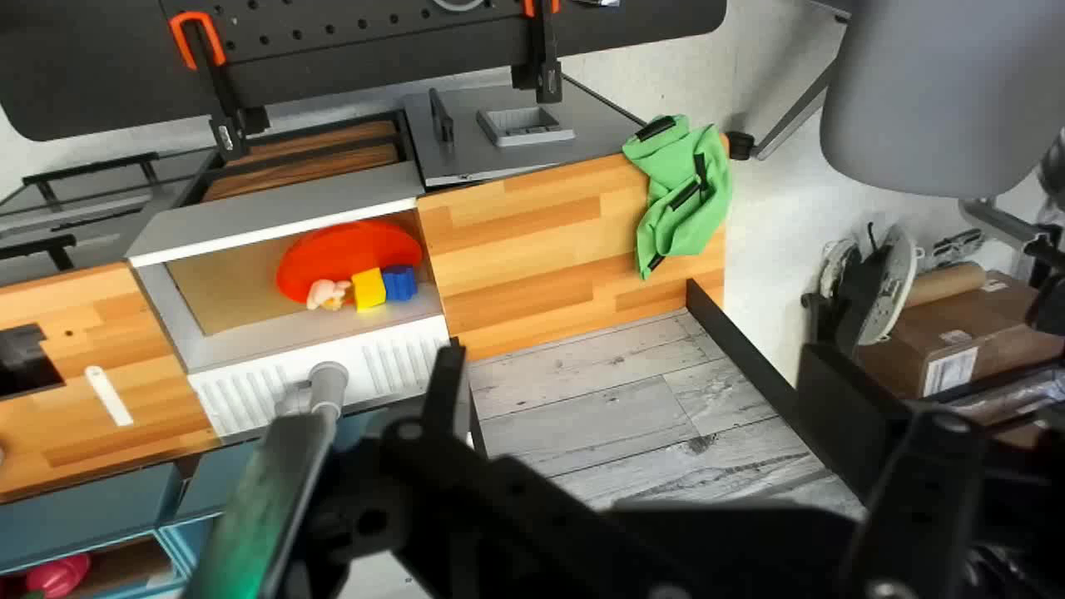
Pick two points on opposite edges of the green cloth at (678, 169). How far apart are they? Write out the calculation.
Actual span ≈ 17.8 cm
Edges: (672, 115), (689, 255)
Span in pixels = √((689 - 672)² + (255 - 115)²) = 141 px
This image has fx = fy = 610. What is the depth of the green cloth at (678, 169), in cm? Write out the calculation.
Distance from the camera = focal length · actual span / span in pixels = 610 · 17.8 / 141 = 77.0 cm
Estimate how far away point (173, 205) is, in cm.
83.6
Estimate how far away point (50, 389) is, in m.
0.735
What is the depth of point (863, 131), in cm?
85.4
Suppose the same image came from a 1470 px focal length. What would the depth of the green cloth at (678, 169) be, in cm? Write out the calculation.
Distance from the camera = focal length · actual span / span in pixels = 1470 · 17.8 / 141 = 185.6 cm
